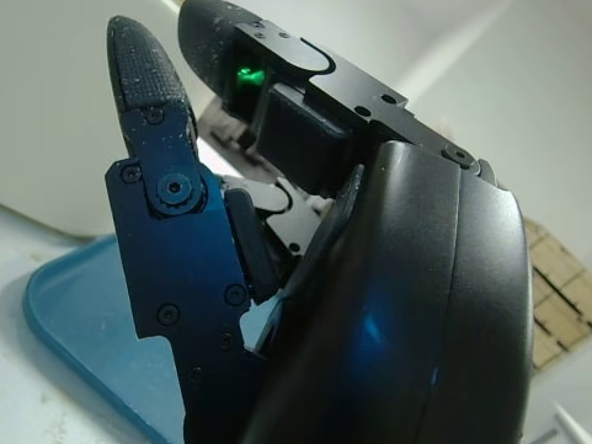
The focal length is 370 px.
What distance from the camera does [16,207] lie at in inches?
9.08

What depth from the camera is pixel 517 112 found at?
8.906 ft

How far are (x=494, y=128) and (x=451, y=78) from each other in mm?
472

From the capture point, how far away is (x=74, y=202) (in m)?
0.246

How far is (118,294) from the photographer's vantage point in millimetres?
231

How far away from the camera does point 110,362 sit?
191 mm

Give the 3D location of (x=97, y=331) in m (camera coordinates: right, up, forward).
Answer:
(-0.111, -0.061, 0.198)

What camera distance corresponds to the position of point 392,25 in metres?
2.931

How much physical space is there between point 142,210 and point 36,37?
7.38 inches

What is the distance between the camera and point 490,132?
2.750 m

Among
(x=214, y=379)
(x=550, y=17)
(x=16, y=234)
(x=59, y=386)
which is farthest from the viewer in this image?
(x=550, y=17)

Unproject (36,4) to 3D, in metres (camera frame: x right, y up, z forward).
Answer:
(-0.134, 0.113, 0.181)

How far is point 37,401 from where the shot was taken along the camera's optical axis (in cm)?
15.5

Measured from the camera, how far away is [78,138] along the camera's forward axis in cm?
22.4

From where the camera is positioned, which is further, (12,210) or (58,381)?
(12,210)

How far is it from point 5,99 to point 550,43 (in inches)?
130.04

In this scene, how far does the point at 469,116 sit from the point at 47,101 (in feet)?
9.707

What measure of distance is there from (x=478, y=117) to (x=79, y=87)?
2.971m

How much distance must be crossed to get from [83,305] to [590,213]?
134.09 inches

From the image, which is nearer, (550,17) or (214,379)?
(214,379)

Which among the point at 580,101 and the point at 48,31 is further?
the point at 580,101

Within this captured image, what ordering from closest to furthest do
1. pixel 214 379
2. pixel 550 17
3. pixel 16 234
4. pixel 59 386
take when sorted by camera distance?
pixel 214 379, pixel 59 386, pixel 16 234, pixel 550 17

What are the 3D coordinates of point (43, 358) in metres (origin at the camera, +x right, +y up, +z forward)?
(-0.124, -0.067, 0.171)
